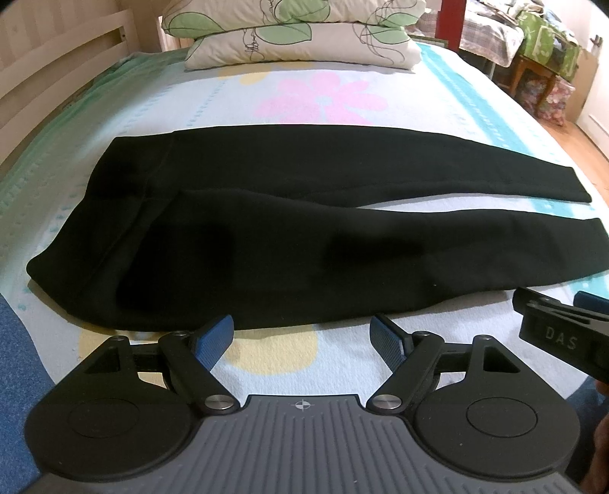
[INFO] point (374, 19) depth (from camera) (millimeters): 478
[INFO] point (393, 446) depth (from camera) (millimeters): 46
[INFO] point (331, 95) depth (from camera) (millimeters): 454
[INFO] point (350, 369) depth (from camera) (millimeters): 195
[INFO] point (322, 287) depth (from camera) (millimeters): 231
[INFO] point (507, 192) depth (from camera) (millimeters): 300
